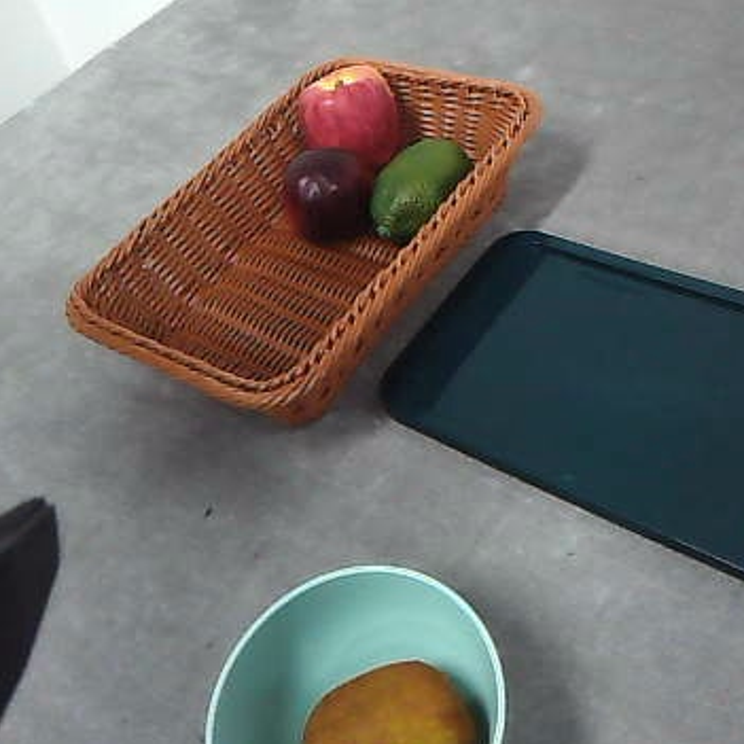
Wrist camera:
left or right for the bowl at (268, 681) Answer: left
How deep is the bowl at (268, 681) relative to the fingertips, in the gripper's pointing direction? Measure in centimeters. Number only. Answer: 23
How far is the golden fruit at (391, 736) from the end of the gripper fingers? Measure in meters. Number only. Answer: 0.29
